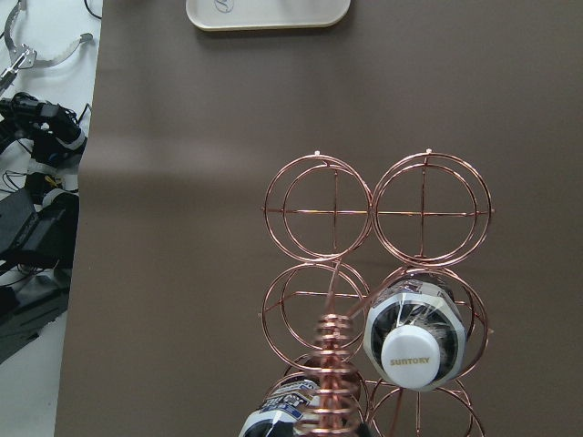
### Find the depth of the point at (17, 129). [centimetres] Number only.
63.7

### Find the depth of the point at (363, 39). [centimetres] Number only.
54.2

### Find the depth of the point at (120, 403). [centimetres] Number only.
56.1

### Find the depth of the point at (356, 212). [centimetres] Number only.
52.6

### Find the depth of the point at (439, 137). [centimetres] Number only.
52.0

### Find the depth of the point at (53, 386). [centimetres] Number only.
68.5

